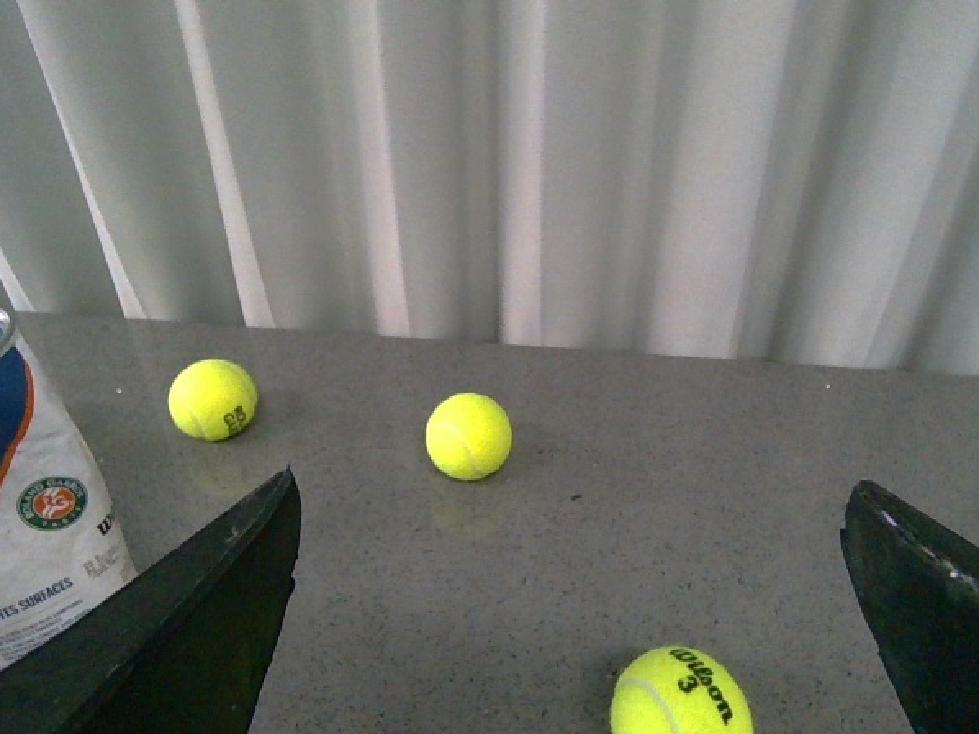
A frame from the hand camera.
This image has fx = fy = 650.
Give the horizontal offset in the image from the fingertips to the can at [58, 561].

Left 22.1 centimetres

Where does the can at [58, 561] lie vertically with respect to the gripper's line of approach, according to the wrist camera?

Down 17.0 centimetres

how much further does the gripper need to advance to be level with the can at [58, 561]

Roughly 13.8 centimetres

